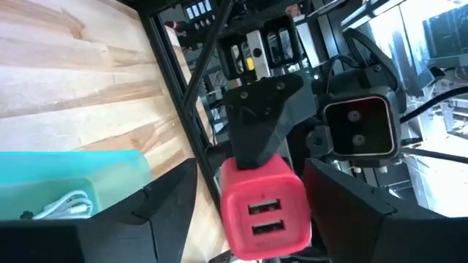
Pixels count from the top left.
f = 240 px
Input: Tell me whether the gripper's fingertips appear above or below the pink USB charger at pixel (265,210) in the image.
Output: above
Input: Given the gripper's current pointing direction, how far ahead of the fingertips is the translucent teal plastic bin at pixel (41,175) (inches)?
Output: roughly 3.3 in
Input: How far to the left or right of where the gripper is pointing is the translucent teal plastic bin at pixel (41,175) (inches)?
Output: left: 7.0 in
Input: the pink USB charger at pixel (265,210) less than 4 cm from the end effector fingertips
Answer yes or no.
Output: yes
